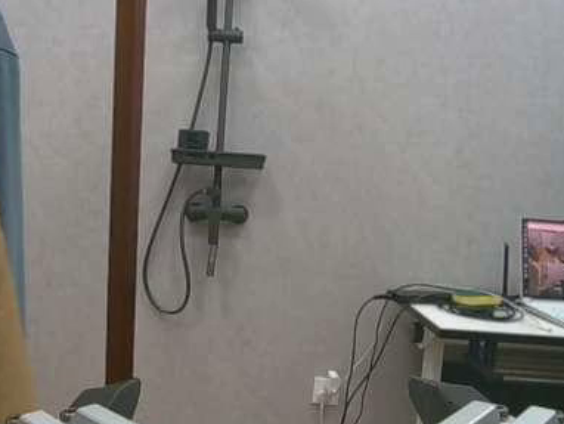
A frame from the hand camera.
If you measured straight from the surface at x=445, y=148 to the surface at x=59, y=67 with a ruler, what would you get?

Approx. 121 centimeters.

Checking: how far is the surface at x=157, y=24 from my camera right now?

Approx. 178 centimeters.

Tell me how far into the scene the surface at x=284, y=206 sits, measured from the camera.

Approx. 183 centimeters.

Is the surface at x=59, y=67 less than 340 centimeters from the camera?

Yes.

Where along the depth axis is the surface at x=293, y=126, counting from the camera?

Approx. 182 centimeters.

